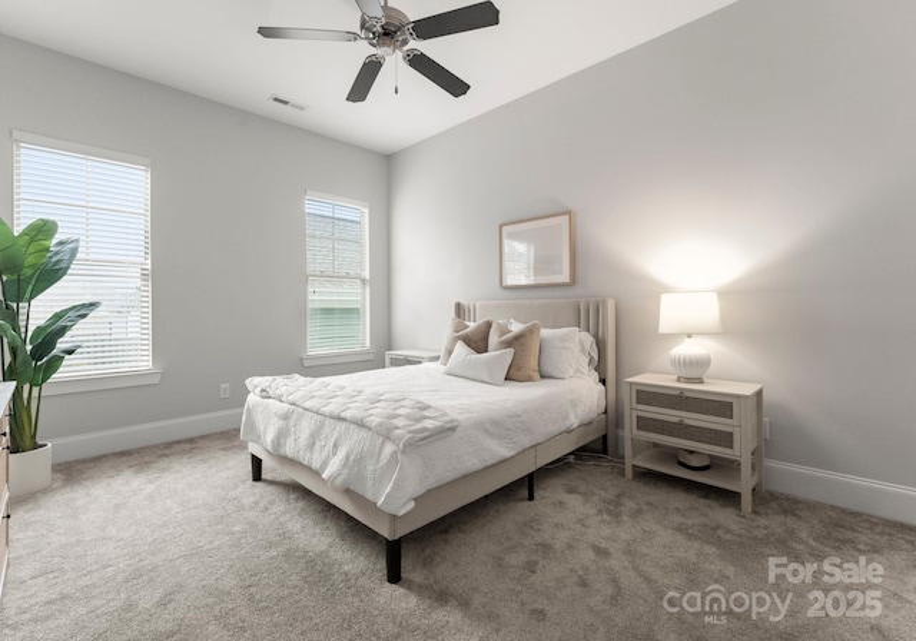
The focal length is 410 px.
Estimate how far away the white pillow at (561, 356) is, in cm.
311.3
